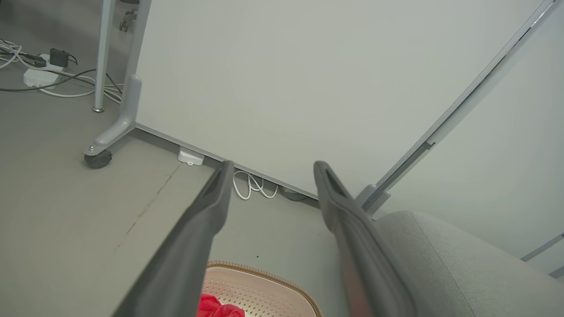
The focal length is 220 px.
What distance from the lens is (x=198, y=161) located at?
0.82 metres

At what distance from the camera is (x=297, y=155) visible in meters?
0.81

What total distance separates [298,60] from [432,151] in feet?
1.99

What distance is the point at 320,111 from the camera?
0.72 m

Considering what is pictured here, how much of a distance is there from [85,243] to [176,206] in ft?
0.74

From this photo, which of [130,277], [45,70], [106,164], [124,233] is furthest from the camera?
[45,70]

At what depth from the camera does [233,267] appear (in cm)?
42.9

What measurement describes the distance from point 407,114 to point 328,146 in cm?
28.8

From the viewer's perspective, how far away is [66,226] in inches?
18.39

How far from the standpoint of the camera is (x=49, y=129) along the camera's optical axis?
24.99 inches

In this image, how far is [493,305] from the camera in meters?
0.39

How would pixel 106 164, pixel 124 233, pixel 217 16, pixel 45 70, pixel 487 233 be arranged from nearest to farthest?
pixel 124 233 → pixel 217 16 → pixel 106 164 → pixel 45 70 → pixel 487 233

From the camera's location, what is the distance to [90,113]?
770 millimetres

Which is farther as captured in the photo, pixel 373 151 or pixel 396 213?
pixel 373 151

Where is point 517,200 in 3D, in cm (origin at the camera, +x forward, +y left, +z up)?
(91.6, -107.0, -22.6)

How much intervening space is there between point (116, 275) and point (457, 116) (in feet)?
3.54

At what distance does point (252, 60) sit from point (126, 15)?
196.5 centimetres

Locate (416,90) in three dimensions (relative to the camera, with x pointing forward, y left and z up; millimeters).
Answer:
(684, -437, 197)

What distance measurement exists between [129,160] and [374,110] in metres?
0.83

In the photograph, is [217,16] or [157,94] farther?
[157,94]

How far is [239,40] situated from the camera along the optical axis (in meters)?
0.61

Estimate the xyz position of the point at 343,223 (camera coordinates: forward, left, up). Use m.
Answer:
(0.068, -0.020, -0.023)
